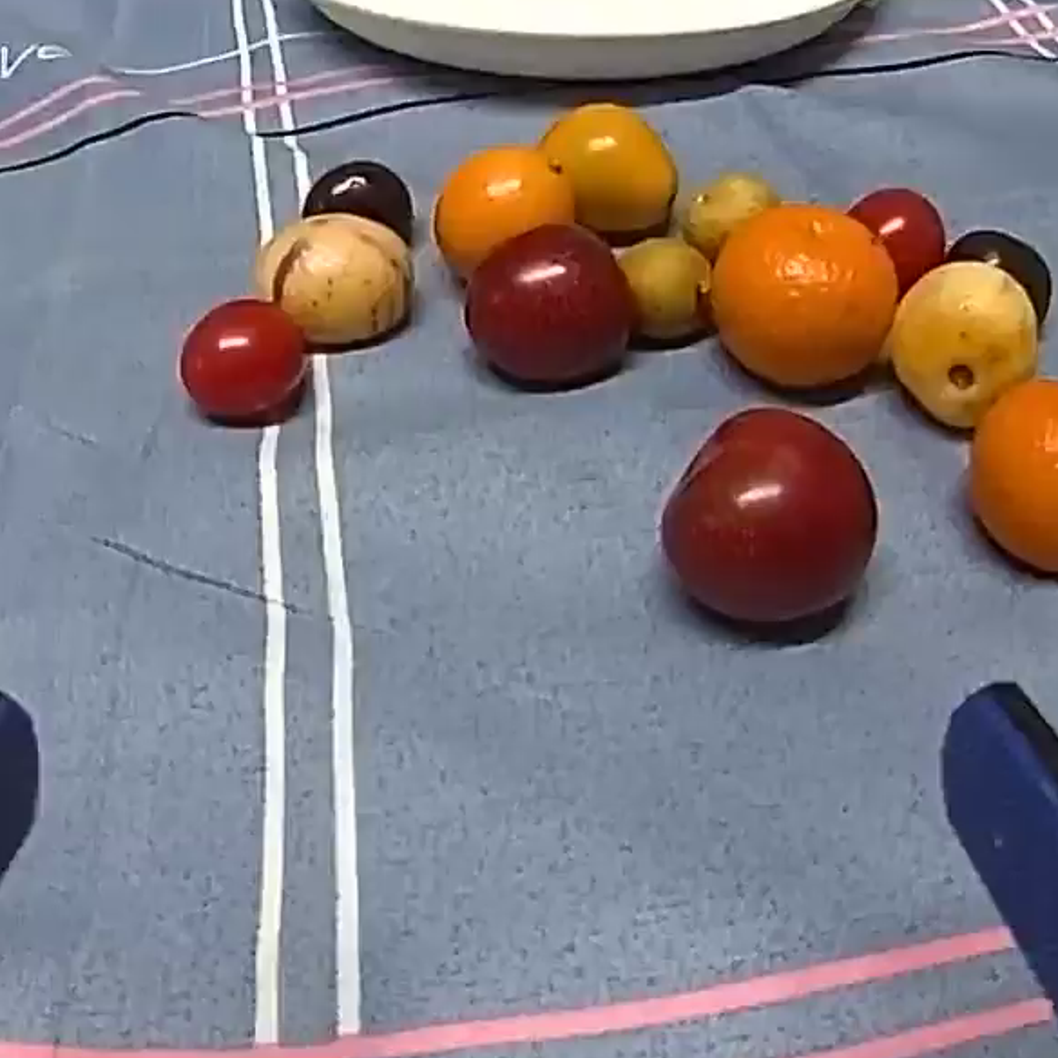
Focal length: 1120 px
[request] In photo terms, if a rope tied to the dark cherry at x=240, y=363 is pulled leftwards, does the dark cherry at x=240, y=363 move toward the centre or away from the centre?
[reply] away from the centre
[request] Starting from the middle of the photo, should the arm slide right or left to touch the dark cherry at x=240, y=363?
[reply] left
